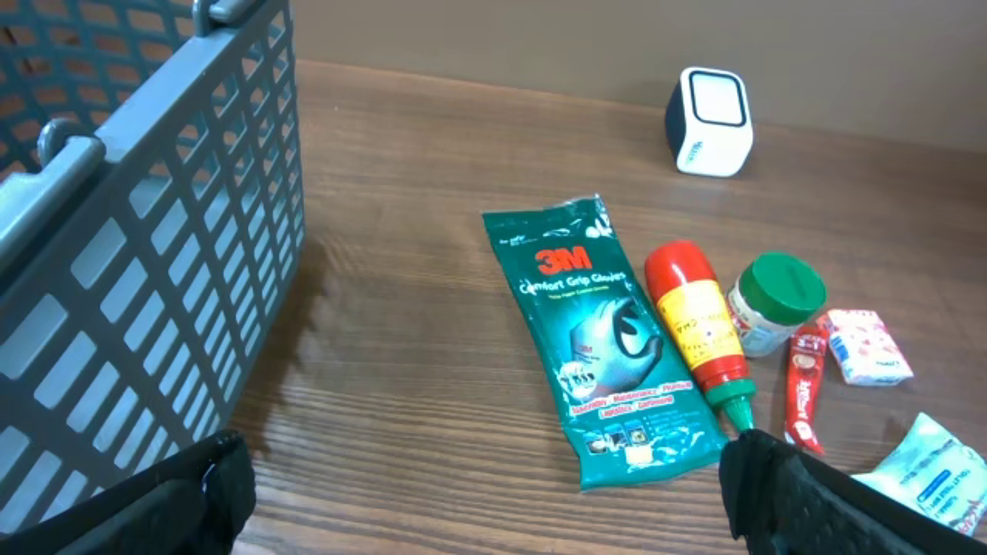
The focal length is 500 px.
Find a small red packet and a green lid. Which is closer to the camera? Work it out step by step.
Small red packet: pixel (807, 352), depth ≈ 47.6 cm
Green lid: pixel (782, 287), depth ≈ 42.6 cm
Depths: 42.6 < 47.6
Closer to the camera: green lid
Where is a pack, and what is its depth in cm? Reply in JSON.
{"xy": [636, 415], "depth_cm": 39.8}
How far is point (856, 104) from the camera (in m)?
0.729
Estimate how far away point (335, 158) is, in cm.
57.9
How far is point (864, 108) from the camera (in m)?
0.735
